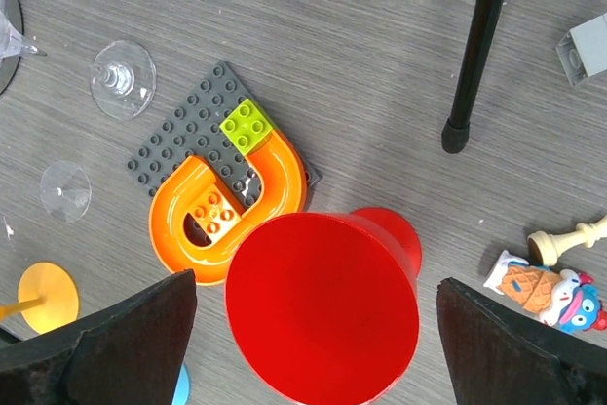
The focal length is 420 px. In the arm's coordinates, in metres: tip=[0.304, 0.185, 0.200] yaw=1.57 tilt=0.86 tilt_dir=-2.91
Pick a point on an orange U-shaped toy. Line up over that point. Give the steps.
Orange U-shaped toy: pixel (193, 192)
Where the gripper would land: (334, 270)
Gap right in the image ~ -0.145 m
Gap up in the image ~ 0.041 m
Image right, in the arm's axes = (cos(yaw), sin(yaw)) = (cos(1.57), sin(1.57)) = (0.001, 1.000)
Image up, in the arm's axes = (-sin(yaw), cos(yaw)) = (-1.000, 0.001)
Move = gap right * image right + gap up * image up = -0.145 * (0.001, 1.000) + 0.041 * (-1.000, 0.001) = (-0.041, -0.145) m
New position = tip + move = (0.304, 0.185) + (-0.041, -0.145) = (0.263, 0.040) m
Length of the move = sqrt((-0.041)**2 + (-0.145)**2) = 0.151 m
Already lined up (within 0.02 m)? 0.151 >= 0.02, so no
